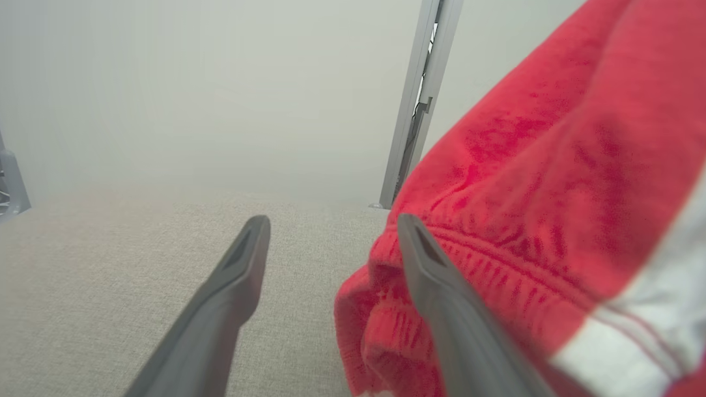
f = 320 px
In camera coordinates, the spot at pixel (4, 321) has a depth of 20.6 centimeters.
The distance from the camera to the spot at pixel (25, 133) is 70.0 centimeters.
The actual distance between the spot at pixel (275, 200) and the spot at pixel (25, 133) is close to 73.3 centimeters.
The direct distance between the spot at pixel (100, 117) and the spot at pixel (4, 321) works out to 63.1 centimeters.
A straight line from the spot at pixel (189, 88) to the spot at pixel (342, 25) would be 34.1 centimeters long.
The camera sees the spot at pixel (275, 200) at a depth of 44.5 centimeters.
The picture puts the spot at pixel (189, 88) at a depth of 65.2 centimeters.
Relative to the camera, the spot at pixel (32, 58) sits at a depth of 62.6 centimeters.
